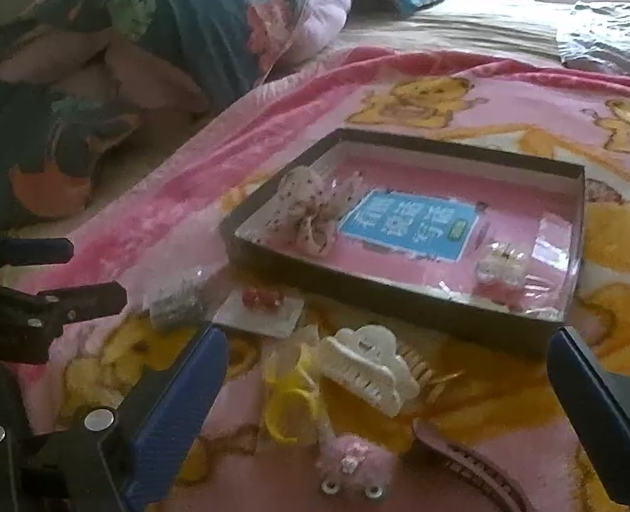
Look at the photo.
> Tell me the distance from the viewpoint to the spot at [207, 157]. Give it in cm.
61.3
> Which is nearer in depth, the spot at [44, 115] or the spot at [404, 214]?
spot at [404, 214]
> Range to the spot at [328, 90], in cm?
73.6
> Quick one: depth of the spot at [319, 258], in cm?
38.7
> i need the depth for the spot at [488, 126]
Give it in cm.
53.6
> How far does the camera sit from the spot at [430, 13], in cm?
122.5
> Any idea how far the spot at [430, 13] is from the spot at [404, 214], in cm?
115.5
